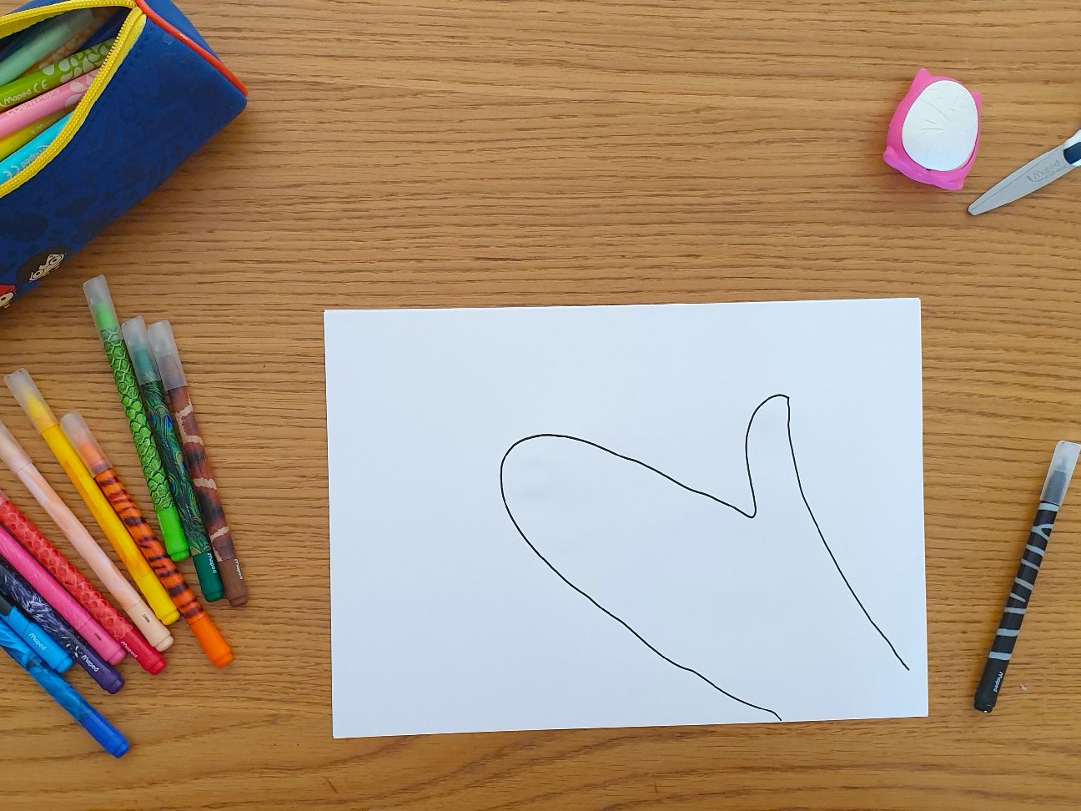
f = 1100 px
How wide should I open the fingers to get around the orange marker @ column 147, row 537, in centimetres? It's about 0.8 cm across.
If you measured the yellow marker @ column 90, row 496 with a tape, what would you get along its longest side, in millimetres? Roughly 145 mm at its longest.
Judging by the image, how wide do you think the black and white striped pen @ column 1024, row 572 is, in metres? 0.009 m or so.
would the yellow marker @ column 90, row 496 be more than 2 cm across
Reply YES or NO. NO
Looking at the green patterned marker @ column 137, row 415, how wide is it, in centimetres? Just about 1.0 cm.
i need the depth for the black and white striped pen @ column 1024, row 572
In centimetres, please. Close to 55.8 cm.
